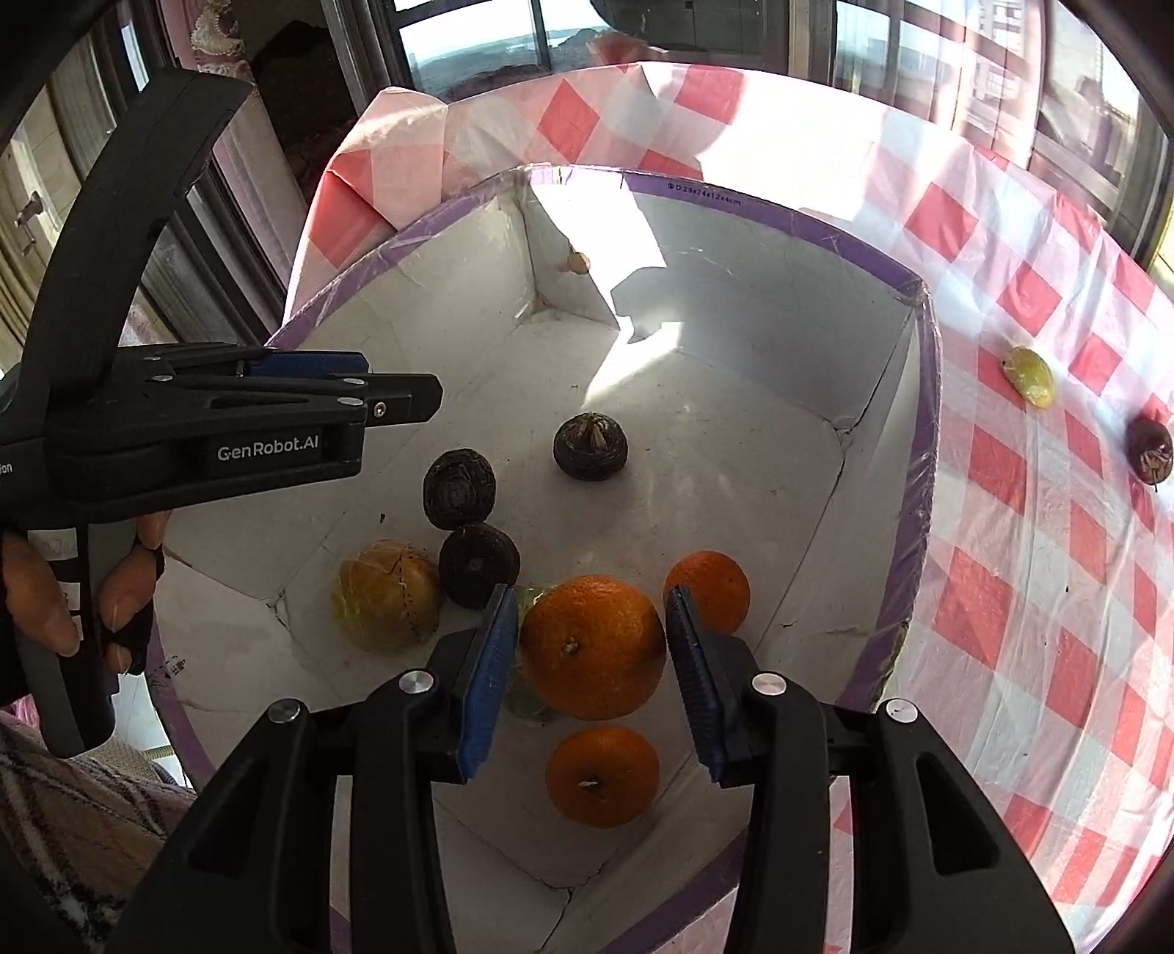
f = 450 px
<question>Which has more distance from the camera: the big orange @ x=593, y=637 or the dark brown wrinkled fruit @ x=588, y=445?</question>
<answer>the dark brown wrinkled fruit</answer>
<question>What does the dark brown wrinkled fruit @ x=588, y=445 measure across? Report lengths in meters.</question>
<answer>0.039 meters</answer>
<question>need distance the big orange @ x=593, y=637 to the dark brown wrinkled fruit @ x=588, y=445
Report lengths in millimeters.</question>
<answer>148 millimeters</answer>
